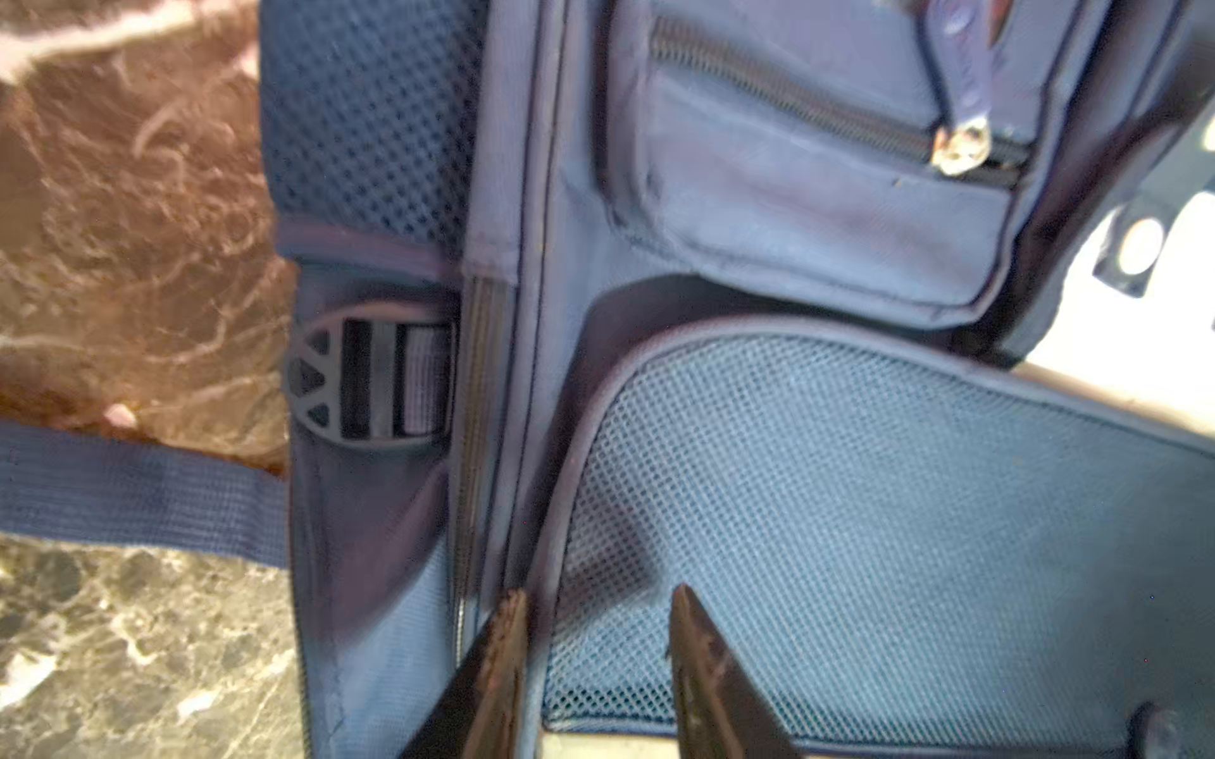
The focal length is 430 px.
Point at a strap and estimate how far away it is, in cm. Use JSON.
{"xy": [131, 492], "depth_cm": 11.7}
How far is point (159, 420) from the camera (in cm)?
11.8
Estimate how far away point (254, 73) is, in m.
0.116
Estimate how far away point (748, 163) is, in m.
0.094
